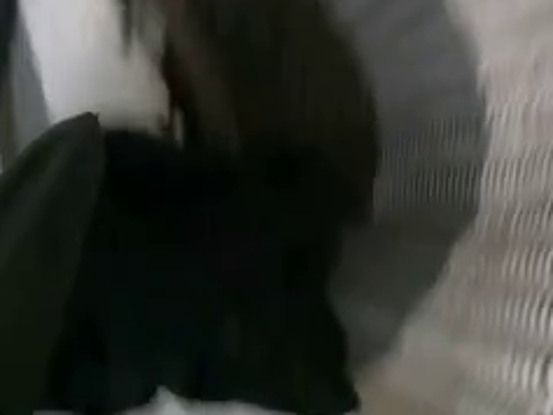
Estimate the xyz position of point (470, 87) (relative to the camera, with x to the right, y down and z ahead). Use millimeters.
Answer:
(151, -94, 576)

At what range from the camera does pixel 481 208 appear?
0.539 m

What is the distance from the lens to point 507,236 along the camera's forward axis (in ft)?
1.648

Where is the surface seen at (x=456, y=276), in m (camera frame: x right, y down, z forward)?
(0.125, 0.047, 0.523)

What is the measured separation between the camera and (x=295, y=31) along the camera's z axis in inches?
29.27

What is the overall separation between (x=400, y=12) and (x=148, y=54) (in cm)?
37.3

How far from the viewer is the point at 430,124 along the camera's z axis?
2.040 feet

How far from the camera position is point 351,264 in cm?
63.7

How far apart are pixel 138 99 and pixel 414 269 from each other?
320 mm

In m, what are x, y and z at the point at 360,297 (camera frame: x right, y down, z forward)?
(0.066, 0.069, 0.595)

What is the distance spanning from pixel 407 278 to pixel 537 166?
133mm

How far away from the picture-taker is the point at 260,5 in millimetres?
748

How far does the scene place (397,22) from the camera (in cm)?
63.6

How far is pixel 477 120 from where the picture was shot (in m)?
0.570

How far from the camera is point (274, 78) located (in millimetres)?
774

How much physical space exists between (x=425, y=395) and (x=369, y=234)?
8.00 inches

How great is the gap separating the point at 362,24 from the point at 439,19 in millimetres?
104
